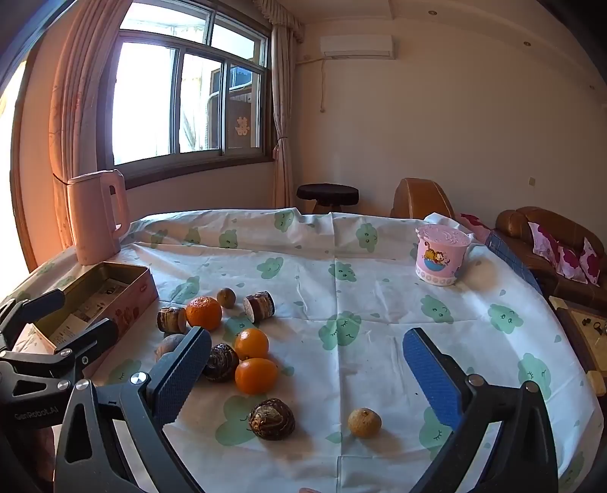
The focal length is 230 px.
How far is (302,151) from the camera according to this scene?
8.150 ft

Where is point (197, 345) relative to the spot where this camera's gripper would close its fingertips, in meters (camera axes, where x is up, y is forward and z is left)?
(-0.002, -0.035, 0.051)

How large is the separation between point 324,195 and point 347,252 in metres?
1.699

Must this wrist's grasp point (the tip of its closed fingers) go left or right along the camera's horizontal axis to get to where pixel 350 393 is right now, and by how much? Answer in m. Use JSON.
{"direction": "right", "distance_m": 0.041}

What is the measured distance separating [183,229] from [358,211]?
7.512 feet

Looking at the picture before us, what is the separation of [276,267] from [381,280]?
182mm

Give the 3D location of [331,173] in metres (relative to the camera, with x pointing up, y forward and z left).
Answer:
(0.993, 2.486, -0.280)

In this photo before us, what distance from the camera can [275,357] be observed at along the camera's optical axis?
0.229 meters

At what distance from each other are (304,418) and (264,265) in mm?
289

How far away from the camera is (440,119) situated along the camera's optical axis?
1772 mm

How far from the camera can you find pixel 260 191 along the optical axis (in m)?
2.247

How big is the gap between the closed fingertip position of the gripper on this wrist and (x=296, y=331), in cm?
14.7

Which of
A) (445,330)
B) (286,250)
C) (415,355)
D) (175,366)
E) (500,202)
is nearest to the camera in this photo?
(175,366)

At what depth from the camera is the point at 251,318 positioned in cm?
27.7

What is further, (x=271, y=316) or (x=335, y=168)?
(x=335, y=168)

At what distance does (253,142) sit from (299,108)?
0.705 meters

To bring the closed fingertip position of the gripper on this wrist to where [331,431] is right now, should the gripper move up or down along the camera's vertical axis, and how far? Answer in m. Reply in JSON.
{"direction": "down", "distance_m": 0.103}

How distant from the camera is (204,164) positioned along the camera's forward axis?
4.957ft

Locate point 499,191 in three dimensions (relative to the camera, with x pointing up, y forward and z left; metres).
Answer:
(0.750, 1.780, -2.083)

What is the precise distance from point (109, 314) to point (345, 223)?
451 millimetres

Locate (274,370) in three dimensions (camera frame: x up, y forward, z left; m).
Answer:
(-0.099, 0.195, 0.029)

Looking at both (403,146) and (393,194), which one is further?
(393,194)

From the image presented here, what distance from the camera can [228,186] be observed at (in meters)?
1.817

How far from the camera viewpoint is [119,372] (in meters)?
0.175

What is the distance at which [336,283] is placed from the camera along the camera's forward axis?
14.29 inches

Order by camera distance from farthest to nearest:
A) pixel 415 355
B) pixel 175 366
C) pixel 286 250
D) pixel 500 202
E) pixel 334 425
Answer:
pixel 500 202
pixel 286 250
pixel 334 425
pixel 415 355
pixel 175 366

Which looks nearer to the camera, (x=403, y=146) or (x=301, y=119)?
(x=403, y=146)
